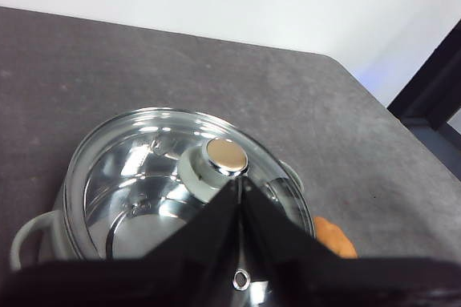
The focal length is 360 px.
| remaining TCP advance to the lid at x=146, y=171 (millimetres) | 241 |
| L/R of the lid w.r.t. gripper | left |
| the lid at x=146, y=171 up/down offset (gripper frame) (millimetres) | down: 127 |
